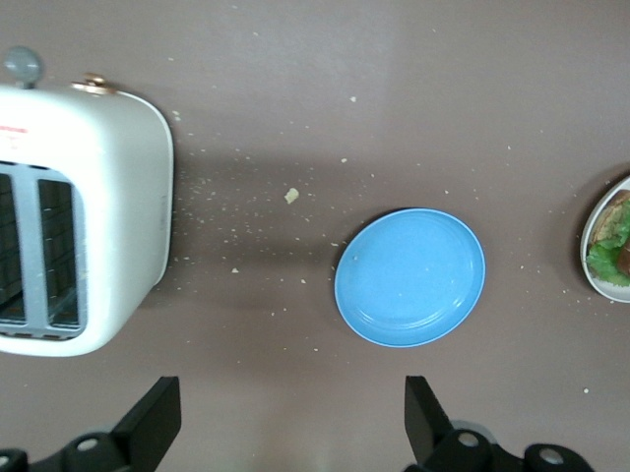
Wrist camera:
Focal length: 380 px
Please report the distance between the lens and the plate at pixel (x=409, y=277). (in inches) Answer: 20.0 in
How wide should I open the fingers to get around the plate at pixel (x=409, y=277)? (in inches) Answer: 7.7 in
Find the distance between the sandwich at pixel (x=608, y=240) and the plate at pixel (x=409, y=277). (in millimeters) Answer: 256 mm
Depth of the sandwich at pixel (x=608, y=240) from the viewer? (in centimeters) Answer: 48.4 cm
